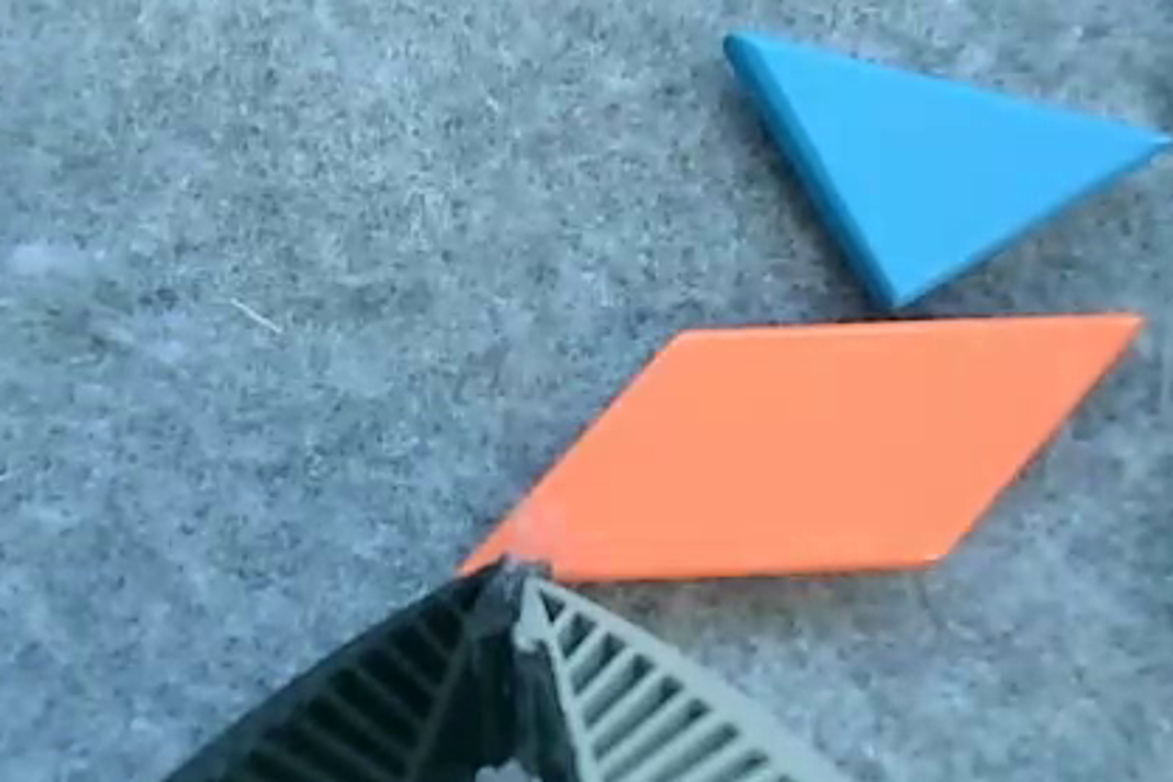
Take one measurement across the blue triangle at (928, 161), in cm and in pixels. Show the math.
Real size ~ 2.4 cm
Edge pixels: (891, 311), (949, 79)
Apparent size = sqrt((949 - 891)**2 + (311 - 79)**2) = 239 px
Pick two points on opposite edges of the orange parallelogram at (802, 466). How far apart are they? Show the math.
Real size ~ 2.5 cm
Edge pixels: (797, 324), (806, 574)
Apparent size = sqrt((806 - 797)**2 + (574 - 324)**2) = 250 px
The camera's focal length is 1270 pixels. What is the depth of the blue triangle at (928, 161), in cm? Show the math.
Depth = focal length * real size / apparent size = 1270 * 2.4 / 239 = 12.8 cm
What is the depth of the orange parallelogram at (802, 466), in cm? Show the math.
Depth = focal length * real size / apparent size = 1270 * 2.5 / 250 = 12.7 cm
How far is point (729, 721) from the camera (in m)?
0.100
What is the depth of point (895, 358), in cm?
12.8
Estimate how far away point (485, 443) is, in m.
0.137
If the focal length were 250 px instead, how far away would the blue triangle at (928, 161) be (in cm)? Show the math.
Depth = focal length * real size / apparent size = 250 * 2.4 / 239 = 2.5 cm
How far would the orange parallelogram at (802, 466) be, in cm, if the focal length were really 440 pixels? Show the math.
Depth = focal length * real size / apparent size = 440 * 2.5 / 250 = 4.4 cm
